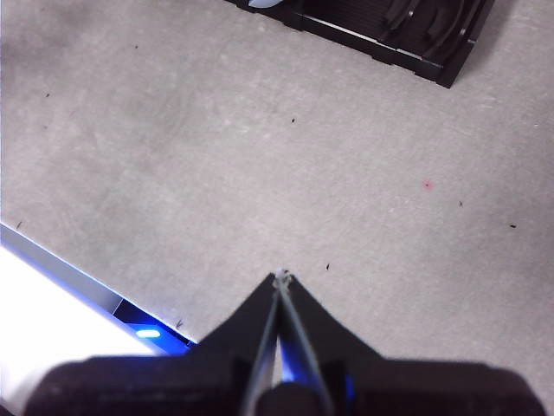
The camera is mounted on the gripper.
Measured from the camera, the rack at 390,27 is 0.42 metres away.
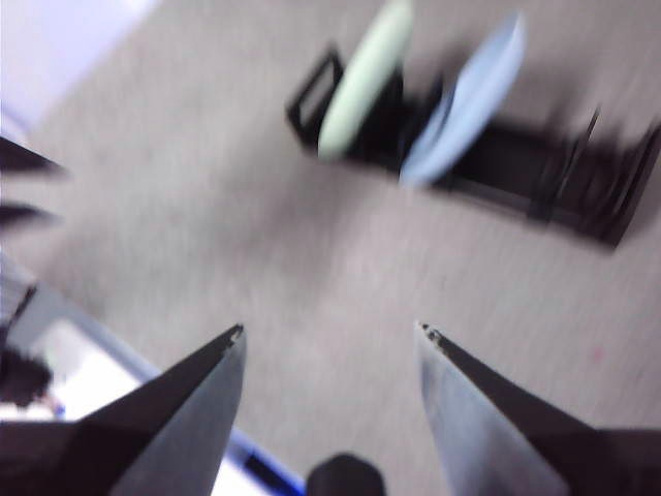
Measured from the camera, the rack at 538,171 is 0.53 metres away.
